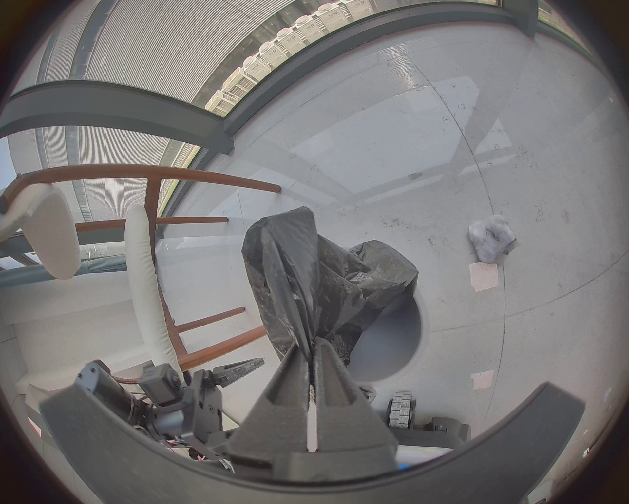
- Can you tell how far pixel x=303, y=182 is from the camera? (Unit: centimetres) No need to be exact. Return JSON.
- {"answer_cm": 52}
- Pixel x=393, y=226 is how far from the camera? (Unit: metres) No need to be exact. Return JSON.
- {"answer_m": 0.40}
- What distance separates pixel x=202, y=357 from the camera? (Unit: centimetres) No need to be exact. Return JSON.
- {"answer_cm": 27}
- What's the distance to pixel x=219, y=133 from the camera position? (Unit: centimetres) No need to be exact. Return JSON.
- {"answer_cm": 62}
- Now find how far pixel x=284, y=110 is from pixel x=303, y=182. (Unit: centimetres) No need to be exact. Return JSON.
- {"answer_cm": 33}
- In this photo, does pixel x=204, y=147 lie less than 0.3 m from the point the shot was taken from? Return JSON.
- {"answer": false}
